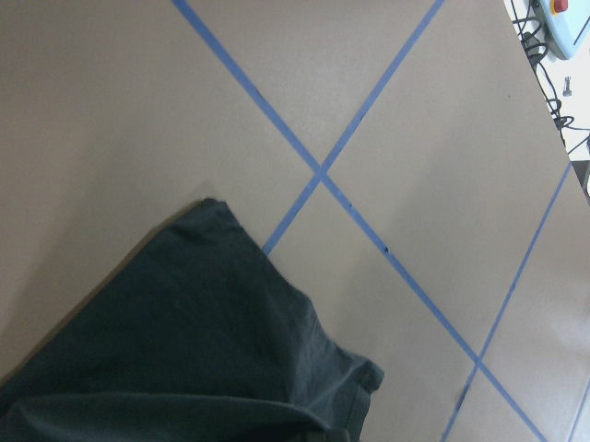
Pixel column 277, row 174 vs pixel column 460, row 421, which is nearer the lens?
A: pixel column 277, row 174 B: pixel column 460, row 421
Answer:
A
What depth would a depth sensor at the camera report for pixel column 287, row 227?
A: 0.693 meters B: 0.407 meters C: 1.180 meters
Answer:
B
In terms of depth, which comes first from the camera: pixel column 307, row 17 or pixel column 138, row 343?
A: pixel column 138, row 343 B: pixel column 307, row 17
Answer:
A
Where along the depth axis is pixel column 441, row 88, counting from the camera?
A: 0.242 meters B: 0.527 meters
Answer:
B
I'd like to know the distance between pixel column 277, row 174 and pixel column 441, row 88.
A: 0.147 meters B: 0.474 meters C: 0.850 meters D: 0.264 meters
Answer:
D
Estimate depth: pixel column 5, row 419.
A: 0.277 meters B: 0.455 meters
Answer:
A
